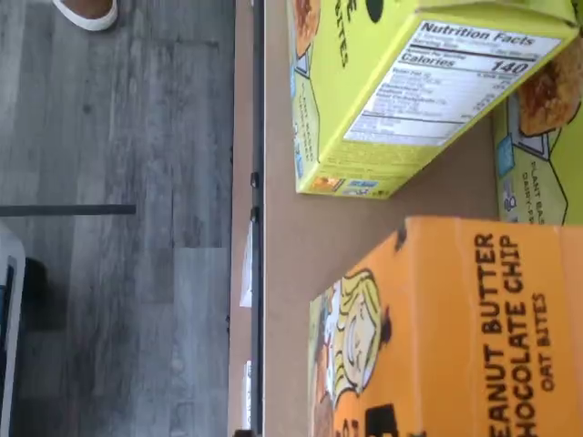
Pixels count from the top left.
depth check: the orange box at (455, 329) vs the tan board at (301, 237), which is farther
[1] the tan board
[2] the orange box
[1]

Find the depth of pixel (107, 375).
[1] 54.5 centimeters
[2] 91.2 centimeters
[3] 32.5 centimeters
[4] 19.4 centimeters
[2]

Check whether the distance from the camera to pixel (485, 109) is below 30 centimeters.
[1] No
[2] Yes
[2]

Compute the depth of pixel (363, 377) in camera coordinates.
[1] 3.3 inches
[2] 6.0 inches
[2]

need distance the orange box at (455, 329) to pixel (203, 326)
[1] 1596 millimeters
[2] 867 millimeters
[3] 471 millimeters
[2]

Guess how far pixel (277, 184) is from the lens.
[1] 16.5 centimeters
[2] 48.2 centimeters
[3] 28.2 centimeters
[3]

